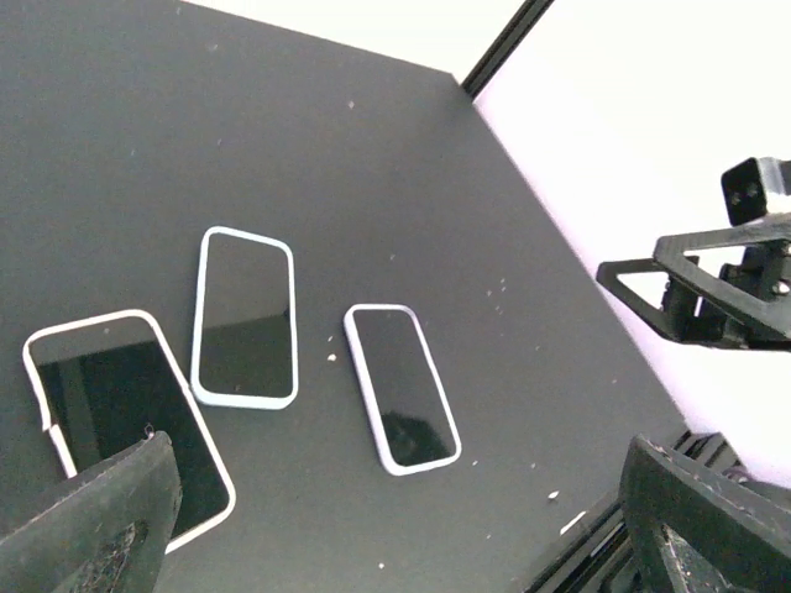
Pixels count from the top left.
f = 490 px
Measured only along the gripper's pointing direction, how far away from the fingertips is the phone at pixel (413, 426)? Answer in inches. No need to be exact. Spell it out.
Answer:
ten inches
